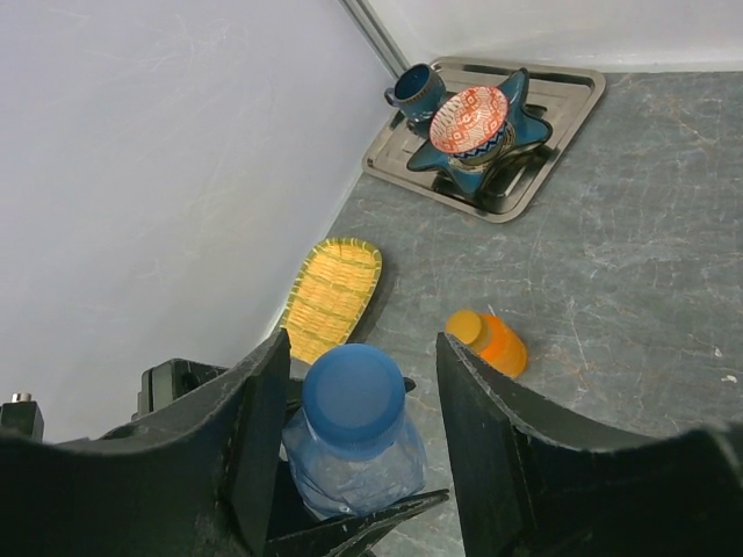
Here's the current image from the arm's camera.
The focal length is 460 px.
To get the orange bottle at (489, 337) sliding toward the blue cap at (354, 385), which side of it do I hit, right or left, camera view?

right

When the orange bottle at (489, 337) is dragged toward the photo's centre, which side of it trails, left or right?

right

